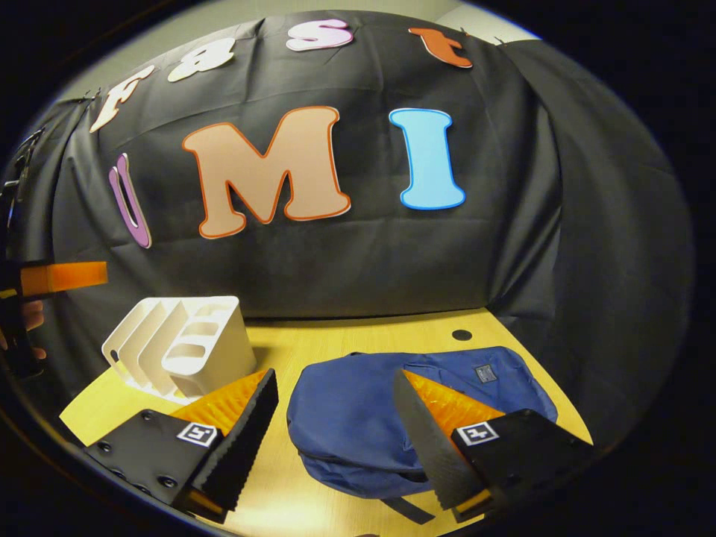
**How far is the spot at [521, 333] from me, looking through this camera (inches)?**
about 24.9 inches

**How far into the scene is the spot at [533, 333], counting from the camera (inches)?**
about 23.9 inches

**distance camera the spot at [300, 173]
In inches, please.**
about 18.4 inches

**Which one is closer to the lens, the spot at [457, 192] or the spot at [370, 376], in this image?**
the spot at [370, 376]

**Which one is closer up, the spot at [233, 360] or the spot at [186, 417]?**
the spot at [186, 417]

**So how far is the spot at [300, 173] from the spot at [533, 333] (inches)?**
about 34.0 inches

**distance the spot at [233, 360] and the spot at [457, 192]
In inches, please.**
about 25.6 inches

